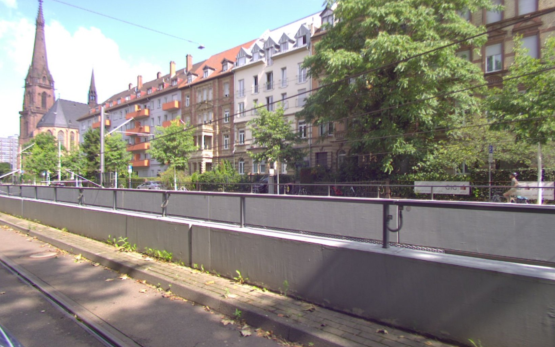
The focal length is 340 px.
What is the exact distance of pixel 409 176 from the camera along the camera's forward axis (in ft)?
78.7

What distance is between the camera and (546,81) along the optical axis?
1606 cm

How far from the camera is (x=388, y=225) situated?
11.2m

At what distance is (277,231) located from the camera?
47.4 feet

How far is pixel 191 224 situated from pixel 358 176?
45.7ft

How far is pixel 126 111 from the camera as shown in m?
65.4

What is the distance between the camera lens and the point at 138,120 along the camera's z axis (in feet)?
203

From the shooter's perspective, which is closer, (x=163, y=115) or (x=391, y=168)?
(x=391, y=168)

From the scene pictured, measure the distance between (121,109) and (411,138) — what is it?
5940cm

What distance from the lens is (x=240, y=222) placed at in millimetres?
15938

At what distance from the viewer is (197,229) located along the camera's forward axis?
1813 centimetres

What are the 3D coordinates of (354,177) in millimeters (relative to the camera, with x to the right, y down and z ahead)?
(6049, 311, 26633)

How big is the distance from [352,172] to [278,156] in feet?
19.6

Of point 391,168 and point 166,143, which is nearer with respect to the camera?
point 391,168

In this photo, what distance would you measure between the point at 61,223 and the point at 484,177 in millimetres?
21999

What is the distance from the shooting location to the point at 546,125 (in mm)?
15726

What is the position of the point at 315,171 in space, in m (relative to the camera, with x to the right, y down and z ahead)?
(3.30, -0.17, 29.37)

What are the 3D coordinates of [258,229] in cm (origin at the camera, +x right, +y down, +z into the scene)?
(-84, 244, 1516)

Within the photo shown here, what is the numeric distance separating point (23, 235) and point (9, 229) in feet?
5.53

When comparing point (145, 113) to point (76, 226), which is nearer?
point (76, 226)

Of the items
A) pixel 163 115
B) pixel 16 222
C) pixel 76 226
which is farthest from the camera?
pixel 163 115

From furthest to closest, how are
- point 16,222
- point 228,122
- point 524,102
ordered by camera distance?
point 228,122 > point 524,102 > point 16,222

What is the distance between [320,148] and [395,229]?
24925mm
